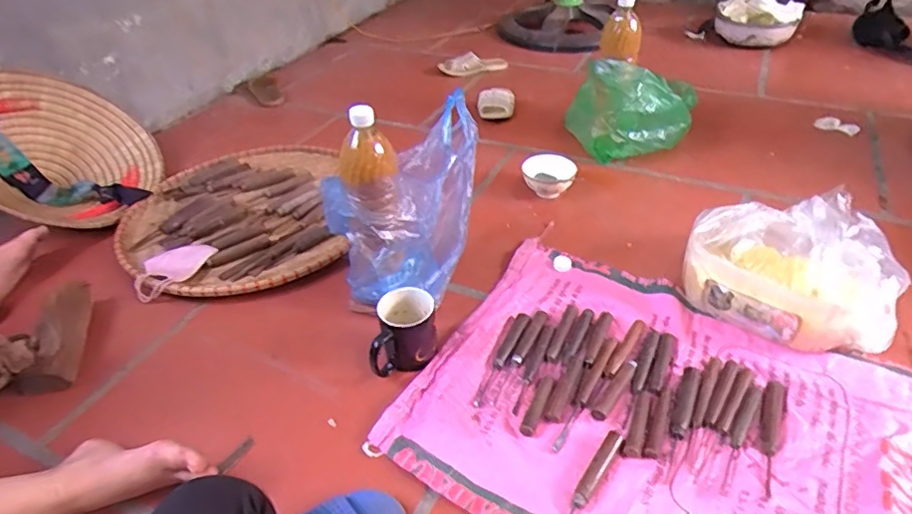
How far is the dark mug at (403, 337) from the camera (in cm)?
80.7
